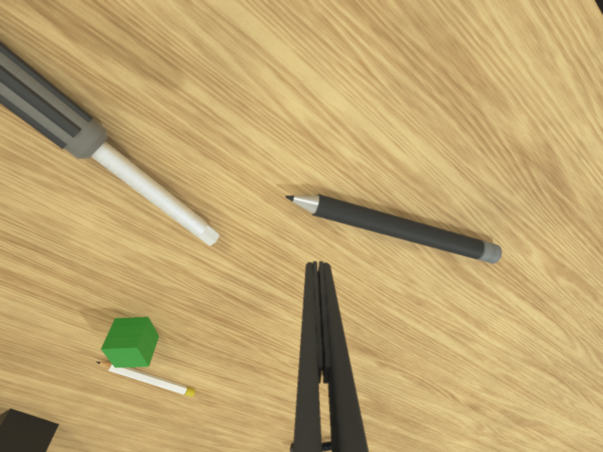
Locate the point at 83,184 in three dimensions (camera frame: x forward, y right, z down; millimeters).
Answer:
(199, -120, -23)

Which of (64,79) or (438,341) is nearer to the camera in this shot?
(64,79)

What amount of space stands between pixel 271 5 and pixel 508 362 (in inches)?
13.37

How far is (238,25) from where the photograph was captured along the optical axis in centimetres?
14.9

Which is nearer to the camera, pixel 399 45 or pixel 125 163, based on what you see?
pixel 399 45

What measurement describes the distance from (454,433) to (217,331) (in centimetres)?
32.4

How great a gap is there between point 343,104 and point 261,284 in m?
0.137

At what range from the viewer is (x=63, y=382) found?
34.1 centimetres

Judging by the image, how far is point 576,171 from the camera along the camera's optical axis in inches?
7.70

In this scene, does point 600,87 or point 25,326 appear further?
point 25,326

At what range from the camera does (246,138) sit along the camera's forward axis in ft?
0.597

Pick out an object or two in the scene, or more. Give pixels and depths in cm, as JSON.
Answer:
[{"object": "cube", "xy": [131, 342], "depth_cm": 26.0}, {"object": "marker", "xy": [397, 227], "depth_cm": 20.5}, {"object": "screwdriver", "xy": [83, 136], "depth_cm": 16.1}, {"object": "pencil", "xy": [149, 378], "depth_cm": 32.8}]

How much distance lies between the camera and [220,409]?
38.1 centimetres

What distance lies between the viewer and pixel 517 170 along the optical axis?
0.640 feet

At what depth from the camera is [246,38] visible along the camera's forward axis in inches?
6.00

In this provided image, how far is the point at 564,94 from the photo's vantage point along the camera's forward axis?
169 mm

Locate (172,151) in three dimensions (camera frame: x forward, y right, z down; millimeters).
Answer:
(186, -66, -38)

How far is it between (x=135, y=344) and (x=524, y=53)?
0.939ft
